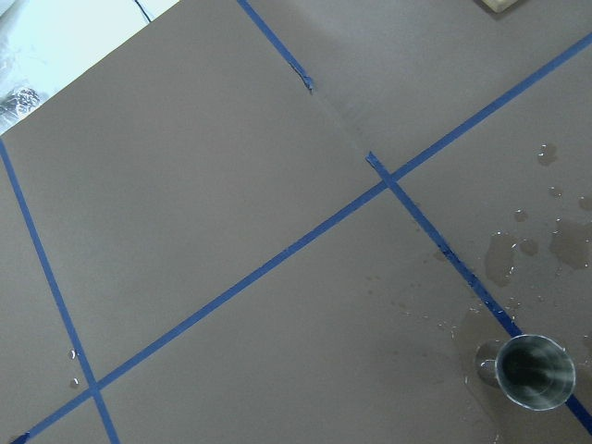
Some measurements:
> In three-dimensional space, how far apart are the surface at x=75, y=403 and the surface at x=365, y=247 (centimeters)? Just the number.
36.9
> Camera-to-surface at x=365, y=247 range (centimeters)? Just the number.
44.8
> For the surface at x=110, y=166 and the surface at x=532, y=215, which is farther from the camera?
surface at x=110, y=166
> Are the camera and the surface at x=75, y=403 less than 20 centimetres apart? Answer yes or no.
no
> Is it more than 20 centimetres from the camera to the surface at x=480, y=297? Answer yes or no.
yes
